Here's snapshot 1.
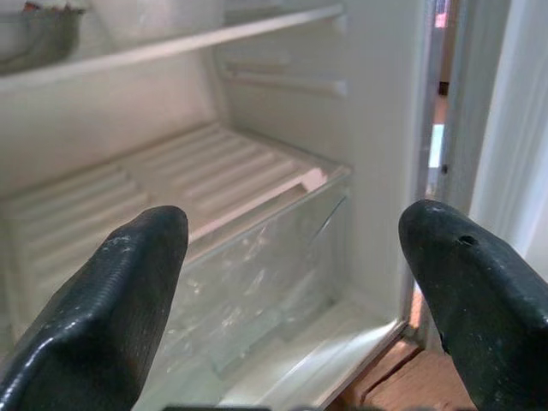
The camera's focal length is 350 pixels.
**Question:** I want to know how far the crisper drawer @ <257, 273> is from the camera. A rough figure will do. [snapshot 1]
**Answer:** 36 cm.

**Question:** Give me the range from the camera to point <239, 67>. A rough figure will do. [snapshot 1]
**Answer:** 47 cm.

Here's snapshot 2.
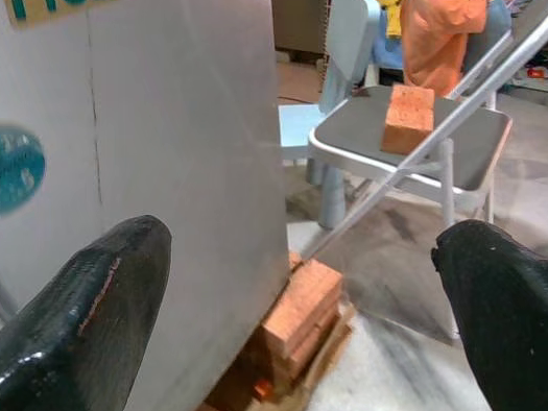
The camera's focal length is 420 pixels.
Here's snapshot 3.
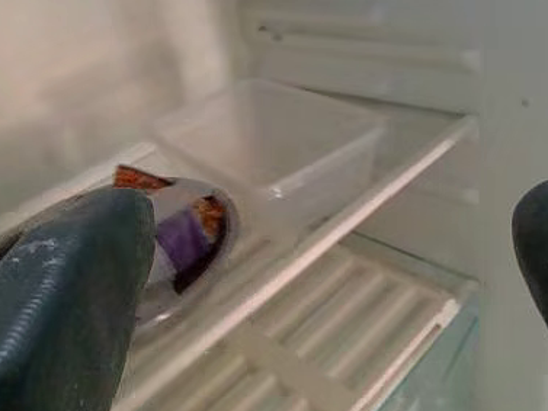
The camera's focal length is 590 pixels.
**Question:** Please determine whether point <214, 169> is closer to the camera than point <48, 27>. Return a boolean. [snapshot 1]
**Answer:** False

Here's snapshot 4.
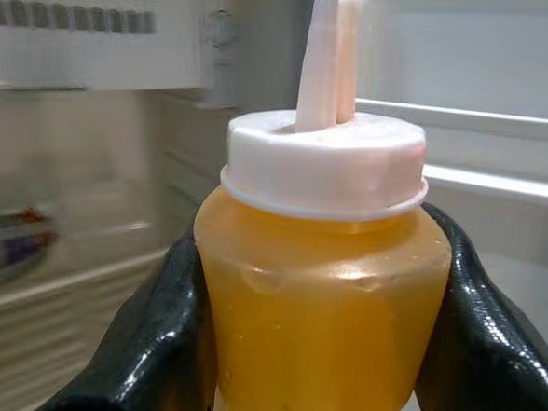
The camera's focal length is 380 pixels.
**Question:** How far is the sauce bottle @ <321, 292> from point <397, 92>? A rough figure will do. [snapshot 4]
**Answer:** 31 cm.

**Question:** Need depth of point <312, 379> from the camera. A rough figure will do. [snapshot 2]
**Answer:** 84 cm.

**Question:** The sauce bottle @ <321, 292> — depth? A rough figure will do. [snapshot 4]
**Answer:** 6 cm.

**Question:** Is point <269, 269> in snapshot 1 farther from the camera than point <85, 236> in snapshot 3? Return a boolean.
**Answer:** True

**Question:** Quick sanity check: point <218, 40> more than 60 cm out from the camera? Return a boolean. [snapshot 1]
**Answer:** False

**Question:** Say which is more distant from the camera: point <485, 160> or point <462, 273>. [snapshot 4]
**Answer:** Point <485, 160>.

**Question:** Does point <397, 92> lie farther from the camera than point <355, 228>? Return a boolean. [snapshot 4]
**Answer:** True

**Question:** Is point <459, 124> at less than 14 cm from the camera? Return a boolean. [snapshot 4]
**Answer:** False

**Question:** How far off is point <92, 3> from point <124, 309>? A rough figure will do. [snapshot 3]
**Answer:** 44 cm.

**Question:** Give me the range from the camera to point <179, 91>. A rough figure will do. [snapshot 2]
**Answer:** 44 cm.

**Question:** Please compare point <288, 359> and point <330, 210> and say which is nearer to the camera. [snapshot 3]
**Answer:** Point <330, 210>.

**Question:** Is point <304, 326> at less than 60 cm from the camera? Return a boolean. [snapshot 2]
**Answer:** False

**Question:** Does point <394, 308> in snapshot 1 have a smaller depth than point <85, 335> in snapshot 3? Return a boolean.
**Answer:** False

